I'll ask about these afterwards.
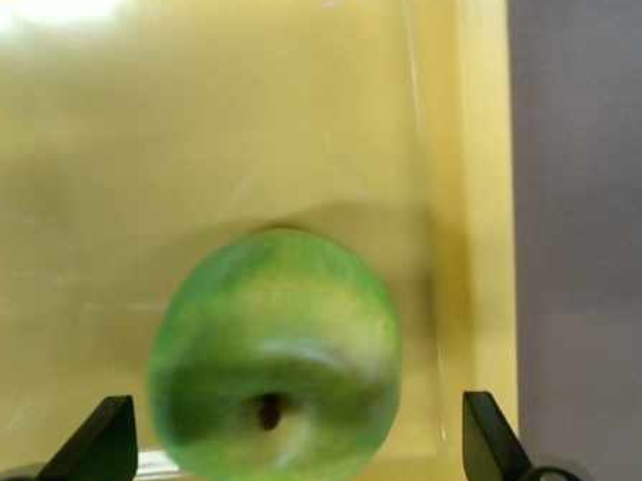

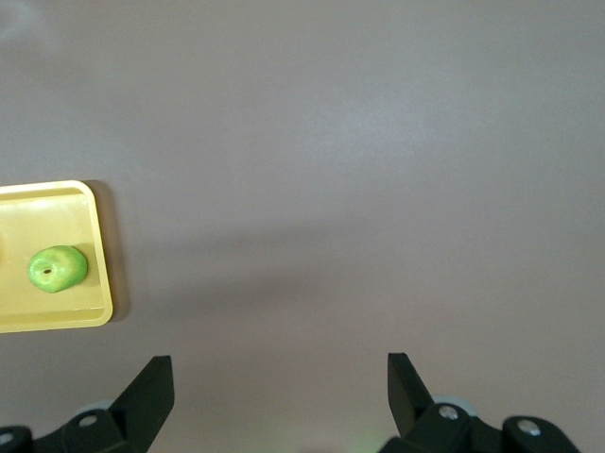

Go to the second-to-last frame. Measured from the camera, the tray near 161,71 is 18.1 centimeters away.
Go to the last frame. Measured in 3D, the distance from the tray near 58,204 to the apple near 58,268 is 12.5 centimeters.
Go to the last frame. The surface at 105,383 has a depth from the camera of 70.3 centimeters.
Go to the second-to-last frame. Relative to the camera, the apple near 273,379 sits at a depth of 15.1 centimeters.
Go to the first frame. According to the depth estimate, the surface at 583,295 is 21.2 centimeters from the camera.
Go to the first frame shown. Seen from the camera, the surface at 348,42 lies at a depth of 17.2 centimeters.
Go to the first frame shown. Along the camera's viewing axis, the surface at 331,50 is 17.3 centimeters out.
